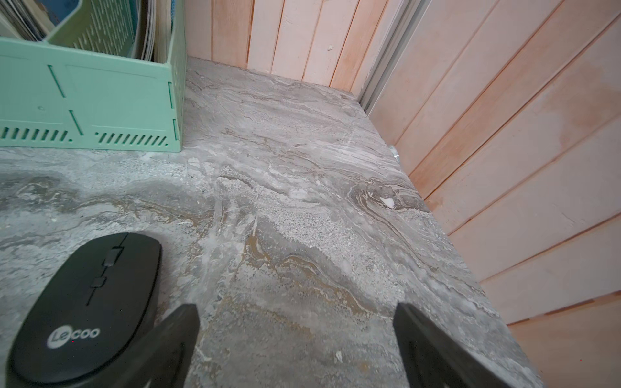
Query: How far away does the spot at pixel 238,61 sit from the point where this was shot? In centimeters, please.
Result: 44.0
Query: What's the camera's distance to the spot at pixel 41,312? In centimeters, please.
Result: 11.9
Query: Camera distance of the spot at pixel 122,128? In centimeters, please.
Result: 21.4
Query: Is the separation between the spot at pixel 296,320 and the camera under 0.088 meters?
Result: Nope.
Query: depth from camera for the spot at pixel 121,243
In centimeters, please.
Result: 16.1
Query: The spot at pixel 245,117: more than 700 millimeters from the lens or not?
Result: Nope.
